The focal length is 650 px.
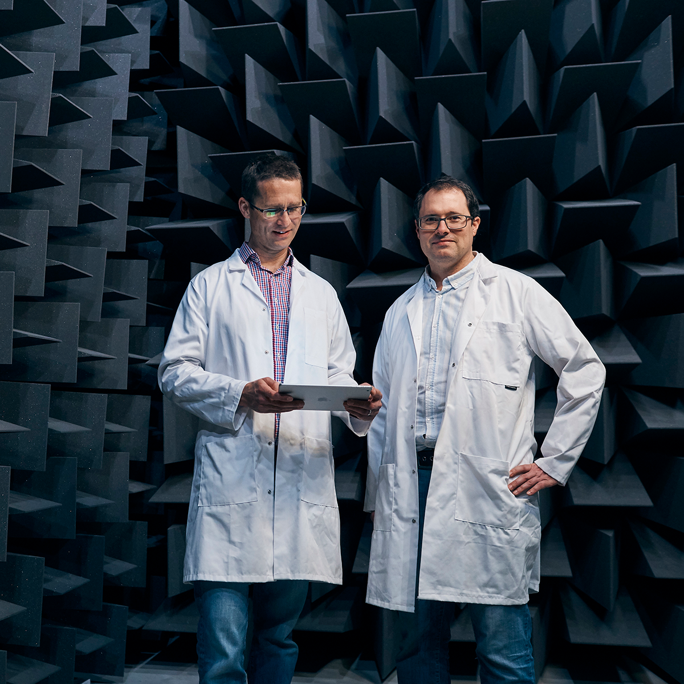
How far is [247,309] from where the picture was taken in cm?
186

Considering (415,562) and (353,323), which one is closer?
(415,562)

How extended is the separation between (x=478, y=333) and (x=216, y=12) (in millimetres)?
1973

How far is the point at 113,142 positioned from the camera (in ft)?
8.69

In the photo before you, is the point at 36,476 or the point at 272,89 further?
the point at 272,89

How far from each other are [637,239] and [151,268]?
1.93 meters

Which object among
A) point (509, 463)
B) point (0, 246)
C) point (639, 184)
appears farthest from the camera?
point (639, 184)

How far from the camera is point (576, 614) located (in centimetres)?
237

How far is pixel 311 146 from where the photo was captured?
8.39 feet

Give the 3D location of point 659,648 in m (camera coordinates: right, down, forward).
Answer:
(1.13, 1.09, 2.30)

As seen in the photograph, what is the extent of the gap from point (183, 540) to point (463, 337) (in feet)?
4.62

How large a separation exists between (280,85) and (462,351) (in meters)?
1.43

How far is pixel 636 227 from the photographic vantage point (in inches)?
93.7

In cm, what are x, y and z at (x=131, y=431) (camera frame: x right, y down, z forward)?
(-82, 35, 252)

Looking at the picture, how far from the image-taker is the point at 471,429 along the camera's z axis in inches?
67.7

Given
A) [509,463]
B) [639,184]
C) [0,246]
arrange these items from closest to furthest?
[509,463], [0,246], [639,184]

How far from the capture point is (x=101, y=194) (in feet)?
8.29

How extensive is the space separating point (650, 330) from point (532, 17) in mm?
1258

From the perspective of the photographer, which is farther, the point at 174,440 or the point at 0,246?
the point at 174,440

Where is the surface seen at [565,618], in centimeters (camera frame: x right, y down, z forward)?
(81, 101, 236)

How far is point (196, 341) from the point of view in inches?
72.8

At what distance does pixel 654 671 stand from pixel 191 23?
123 inches

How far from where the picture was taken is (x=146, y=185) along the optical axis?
276 centimetres
